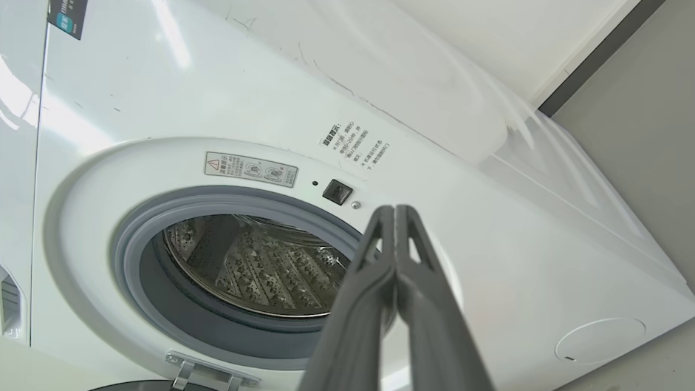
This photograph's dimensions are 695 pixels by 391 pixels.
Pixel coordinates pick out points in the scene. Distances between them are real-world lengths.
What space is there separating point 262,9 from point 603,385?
2.081ft

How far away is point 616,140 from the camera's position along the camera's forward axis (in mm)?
654

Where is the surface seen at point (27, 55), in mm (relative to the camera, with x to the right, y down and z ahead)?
(-235, -103, 286)

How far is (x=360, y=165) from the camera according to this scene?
307mm

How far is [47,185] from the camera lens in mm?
362

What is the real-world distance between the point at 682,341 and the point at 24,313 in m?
0.865

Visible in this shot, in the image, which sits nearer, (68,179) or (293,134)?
(293,134)

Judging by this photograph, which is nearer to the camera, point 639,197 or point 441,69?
point 441,69

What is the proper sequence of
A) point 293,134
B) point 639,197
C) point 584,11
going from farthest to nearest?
point 584,11 → point 639,197 → point 293,134

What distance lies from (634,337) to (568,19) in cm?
65.2

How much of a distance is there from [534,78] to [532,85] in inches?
0.63

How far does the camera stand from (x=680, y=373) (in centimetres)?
40.0

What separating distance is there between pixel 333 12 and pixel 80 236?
1.214 ft

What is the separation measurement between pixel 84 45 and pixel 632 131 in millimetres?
807

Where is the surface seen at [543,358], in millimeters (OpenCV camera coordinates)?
(265, 222, 467)

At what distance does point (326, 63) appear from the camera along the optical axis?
11.17 inches

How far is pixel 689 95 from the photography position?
0.548 meters

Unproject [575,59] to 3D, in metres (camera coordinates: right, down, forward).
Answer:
(0.517, -0.311, 0.771)

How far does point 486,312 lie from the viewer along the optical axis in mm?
411

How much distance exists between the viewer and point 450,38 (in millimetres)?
796

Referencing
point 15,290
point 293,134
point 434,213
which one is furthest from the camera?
point 15,290

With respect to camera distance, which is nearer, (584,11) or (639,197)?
(639,197)

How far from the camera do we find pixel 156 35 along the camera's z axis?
26.2 centimetres
